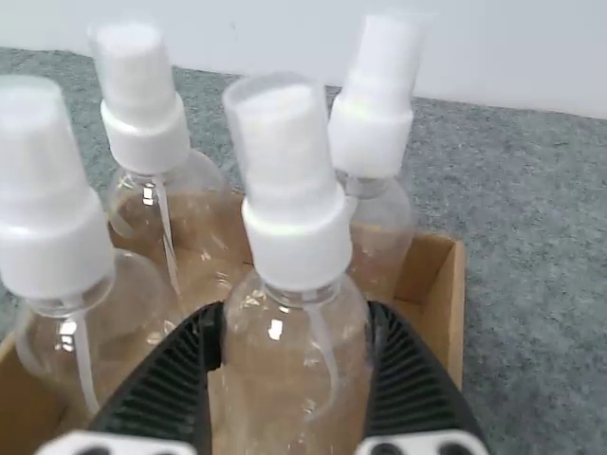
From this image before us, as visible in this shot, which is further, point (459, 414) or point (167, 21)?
point (167, 21)

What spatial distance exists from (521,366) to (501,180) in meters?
0.127

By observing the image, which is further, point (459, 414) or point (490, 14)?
point (490, 14)

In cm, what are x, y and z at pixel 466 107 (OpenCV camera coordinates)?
(11.8, -9.3, 33.0)

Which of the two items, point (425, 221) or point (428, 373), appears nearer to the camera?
point (428, 373)

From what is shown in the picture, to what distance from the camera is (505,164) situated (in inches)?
11.35

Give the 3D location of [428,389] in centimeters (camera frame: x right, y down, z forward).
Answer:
(2.4, 3.4, 9.0)

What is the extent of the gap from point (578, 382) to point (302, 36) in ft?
0.945

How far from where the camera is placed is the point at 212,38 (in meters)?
0.348

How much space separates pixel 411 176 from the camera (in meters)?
0.283

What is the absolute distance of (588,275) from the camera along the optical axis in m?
0.231

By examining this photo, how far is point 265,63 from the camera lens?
0.354 meters

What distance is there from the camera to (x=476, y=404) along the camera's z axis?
0.189 m

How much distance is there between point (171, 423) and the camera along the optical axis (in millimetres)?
84

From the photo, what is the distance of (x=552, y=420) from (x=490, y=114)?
22.2 centimetres

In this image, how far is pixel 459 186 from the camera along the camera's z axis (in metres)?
0.276

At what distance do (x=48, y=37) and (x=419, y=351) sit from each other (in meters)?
0.432
